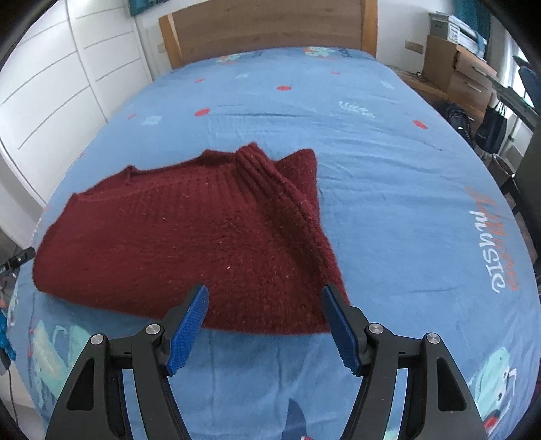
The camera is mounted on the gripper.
**If you measured from the camera, would point (x=274, y=152) or point (x=147, y=333) be closer?**
point (x=147, y=333)

**Is point (x=174, y=174) nearer the camera than point (x=351, y=360) is?**
no

**What distance separates point (x=253, y=105) from the camera? No need to be exact. Spell it out.**
forty-five centimetres

**Pick the farther one: point (x=282, y=301) or point (x=428, y=156).**
point (x=428, y=156)

**what's the real distance point (x=147, y=333) to point (x=282, y=301)
No need to be exact. Spell it out.**
eleven centimetres

